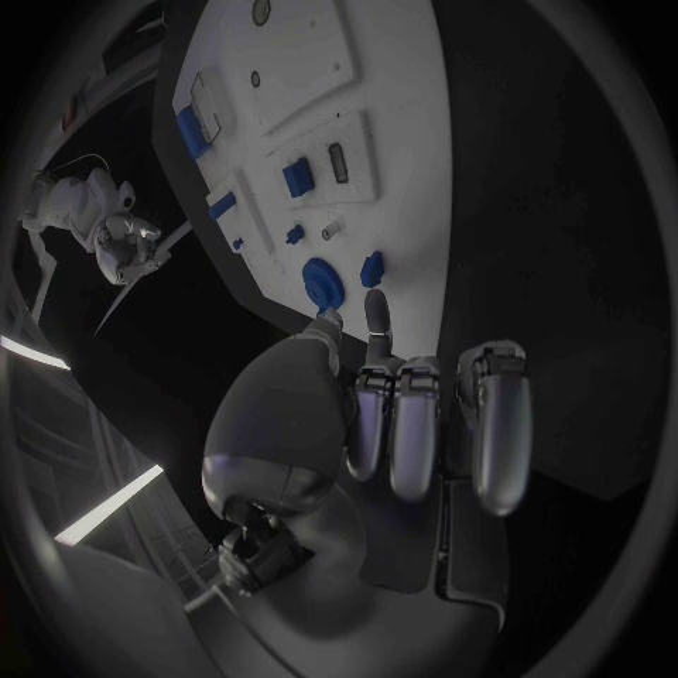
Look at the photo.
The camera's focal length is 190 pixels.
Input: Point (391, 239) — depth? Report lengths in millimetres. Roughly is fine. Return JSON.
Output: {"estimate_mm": 146}
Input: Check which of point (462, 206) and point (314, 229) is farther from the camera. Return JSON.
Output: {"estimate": "point (314, 229)"}
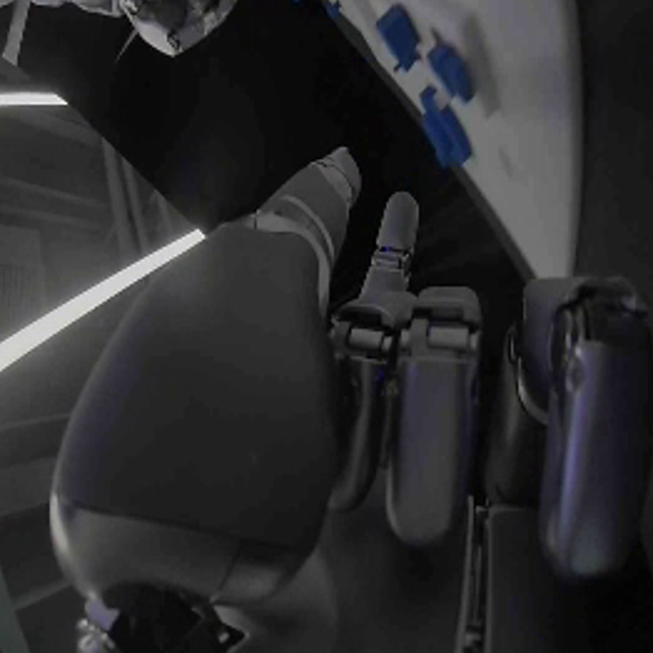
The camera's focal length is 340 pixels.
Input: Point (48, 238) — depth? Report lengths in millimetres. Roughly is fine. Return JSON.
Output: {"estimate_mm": 2005}
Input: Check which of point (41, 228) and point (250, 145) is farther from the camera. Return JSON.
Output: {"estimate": "point (41, 228)"}
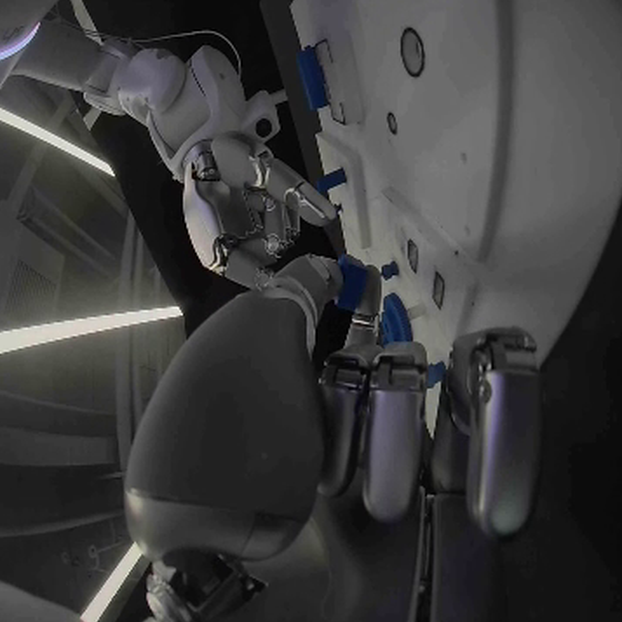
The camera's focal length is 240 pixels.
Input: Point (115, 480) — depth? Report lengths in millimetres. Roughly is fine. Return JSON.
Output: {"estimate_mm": 1581}
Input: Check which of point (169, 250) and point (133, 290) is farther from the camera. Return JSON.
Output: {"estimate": "point (133, 290)"}
